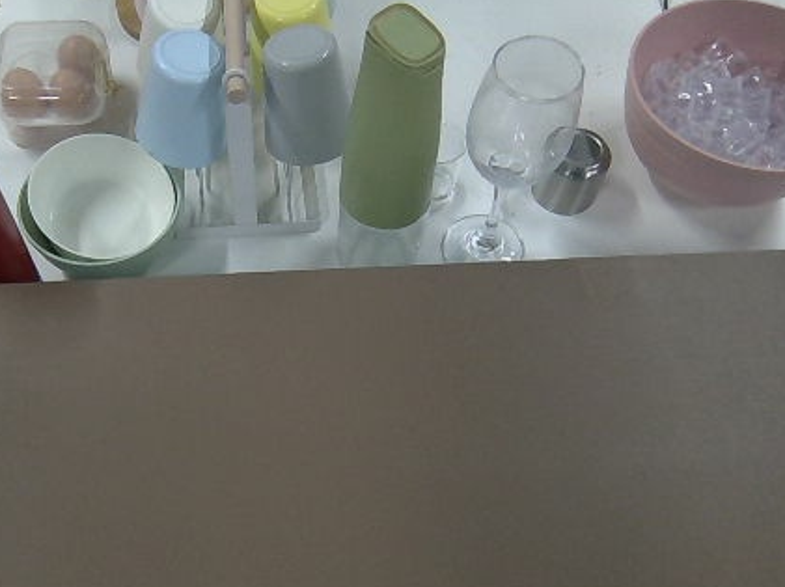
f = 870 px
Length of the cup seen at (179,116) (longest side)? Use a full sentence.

The physical length of the cup seen at (179,116) comes to roughly 10.2 cm.

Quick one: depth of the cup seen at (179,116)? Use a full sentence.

The camera sees the cup seen at (179,116) at a depth of 65.5 cm.

